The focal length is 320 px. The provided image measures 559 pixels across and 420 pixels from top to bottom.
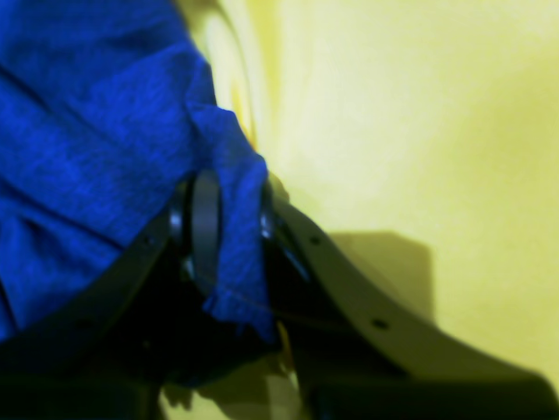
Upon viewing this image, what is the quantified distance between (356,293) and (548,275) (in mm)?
83

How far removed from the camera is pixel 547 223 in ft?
0.36

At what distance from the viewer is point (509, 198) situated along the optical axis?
0.11 metres

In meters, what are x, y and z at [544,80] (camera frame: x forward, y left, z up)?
(0.111, -0.086, 0.042)

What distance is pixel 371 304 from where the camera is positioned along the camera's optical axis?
2.58 inches

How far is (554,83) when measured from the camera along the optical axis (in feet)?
0.36

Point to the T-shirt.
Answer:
(40, 152)

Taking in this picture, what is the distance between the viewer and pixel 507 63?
4.50 inches

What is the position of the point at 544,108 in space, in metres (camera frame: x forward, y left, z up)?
(0.111, -0.086, 0.033)

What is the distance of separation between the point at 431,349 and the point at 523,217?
0.08 m

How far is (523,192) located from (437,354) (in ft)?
0.28

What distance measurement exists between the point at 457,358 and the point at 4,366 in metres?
0.07

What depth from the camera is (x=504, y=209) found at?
4.52 inches

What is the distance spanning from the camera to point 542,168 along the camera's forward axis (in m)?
0.11

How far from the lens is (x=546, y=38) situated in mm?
111
